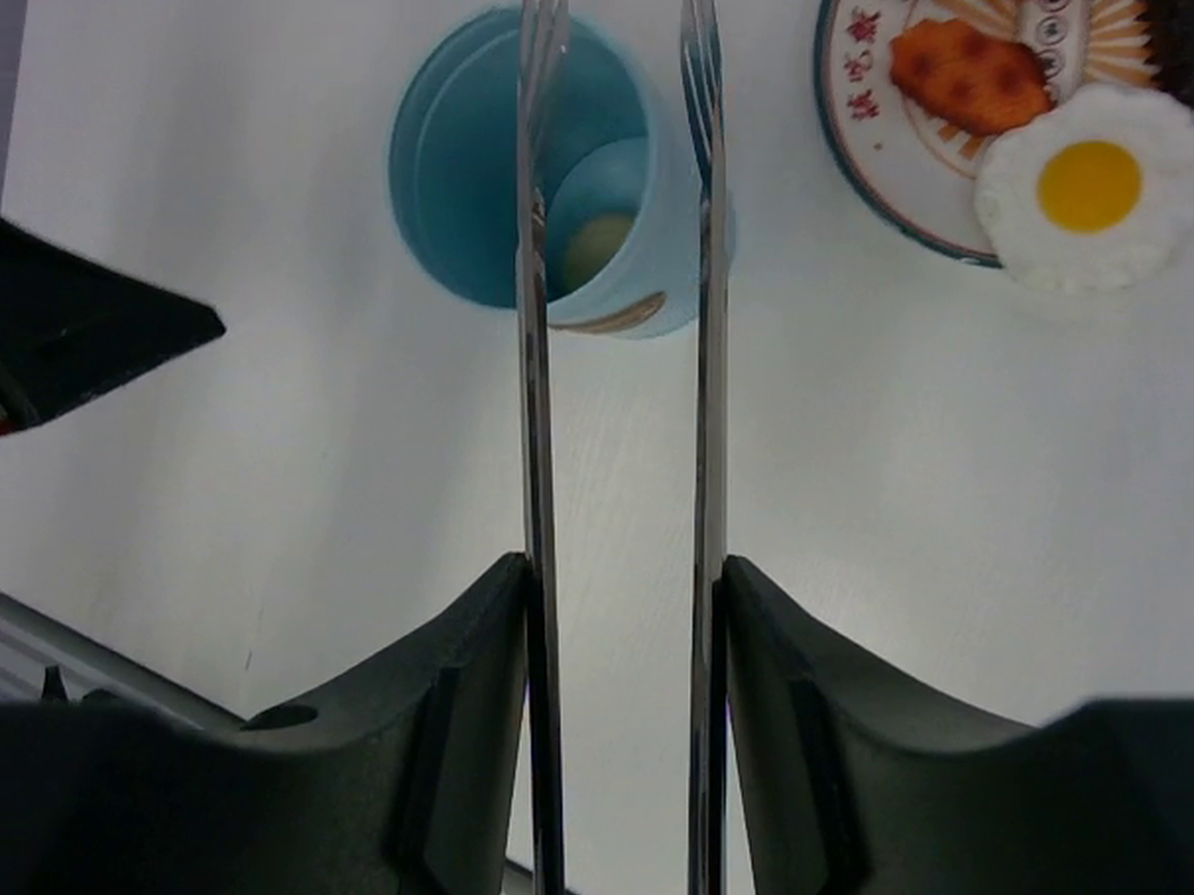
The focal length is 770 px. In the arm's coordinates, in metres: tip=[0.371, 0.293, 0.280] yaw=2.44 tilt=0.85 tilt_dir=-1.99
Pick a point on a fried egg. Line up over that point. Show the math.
Fried egg: at (1090, 195)
Where the gripper would land: (784, 474)
Error right in the image ≈ 0.132 m
Error up in the image ≈ 0.122 m
Image right, in the arm's axes = (cos(yaw), sin(yaw)) = (cos(2.44), sin(2.44)) = (-0.764, 0.645)
Image up, in the arm's axes = (-sin(yaw), cos(yaw)) = (-0.645, -0.764)
Move = error right × image right + error up × image up = 0.132 × (-0.764, 0.645) + 0.122 × (-0.645, -0.764) = (-0.180, -0.008) m
Target = tip + move = (0.371, 0.293) + (-0.180, -0.008) = (0.191, 0.285) m
Distance to move = √((-0.180)² + (-0.008)²) = 0.180 m
Lined up before the move (within 0.02 m)? 0.180 ≥ 0.02, so no
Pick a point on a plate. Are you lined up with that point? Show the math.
Plate: at (911, 166)
Where the gripper would land: (784, 474)
Error right in the image ≈ 0.060 m
Error up in the image ≈ 0.145 m
Image right, in the arm's axes = (cos(yaw), sin(yaw)) = (cos(2.44), sin(2.44)) = (-0.764, 0.645)
Image up, in the arm's axes = (-sin(yaw), cos(yaw)) = (-0.645, -0.764)
Move = error right × image right + error up × image up = 0.060 × (-0.764, 0.645) + 0.145 × (-0.645, -0.764) = (-0.139, -0.072) m
Target = tip + move = (0.371, 0.293) + (-0.139, -0.072) = (0.232, 0.221) m
Distance to move = √((-0.139)² + (-0.072)²) = 0.157 m
Lined up (within 0.02 m)? 0.157 ≥ 0.02, so no
